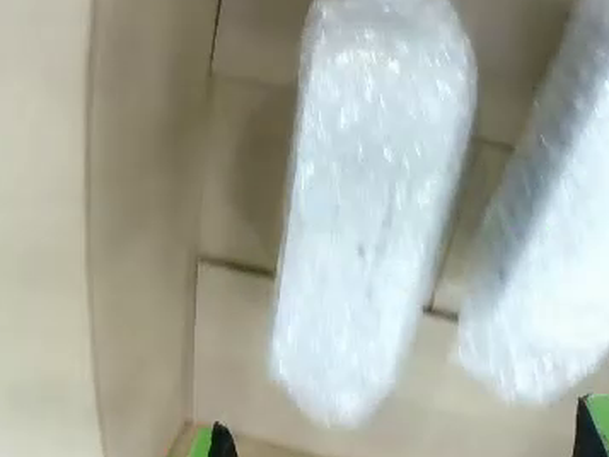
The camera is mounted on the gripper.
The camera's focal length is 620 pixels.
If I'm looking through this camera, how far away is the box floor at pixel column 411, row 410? approx. 13.0 inches
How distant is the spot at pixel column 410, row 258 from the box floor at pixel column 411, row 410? approx. 6.3 inches
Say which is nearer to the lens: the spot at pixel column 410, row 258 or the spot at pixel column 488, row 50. the spot at pixel column 410, row 258
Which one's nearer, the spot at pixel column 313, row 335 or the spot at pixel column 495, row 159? the spot at pixel column 313, row 335
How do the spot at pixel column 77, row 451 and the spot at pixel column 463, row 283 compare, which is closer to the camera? the spot at pixel column 77, row 451
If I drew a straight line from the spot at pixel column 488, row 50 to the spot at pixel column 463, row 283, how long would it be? approx. 4.4 inches
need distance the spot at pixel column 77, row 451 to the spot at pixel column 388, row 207 approx. 6.7 inches
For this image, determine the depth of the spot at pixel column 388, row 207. approx. 7.6 inches
